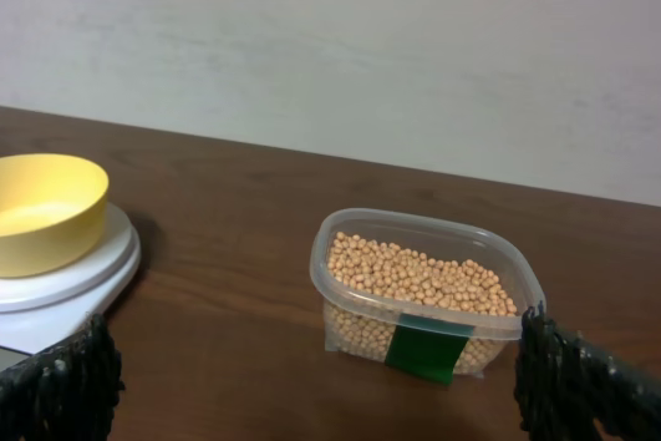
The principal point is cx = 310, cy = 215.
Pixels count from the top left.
Along the camera's axes (x right, y down, z forward), how many metres is the green label from the gripper's fingertips in x, in y, and in z? Make each value positive if it lies on that axis's positive side of the fingertips. (0.077, 0.055, 0.170)
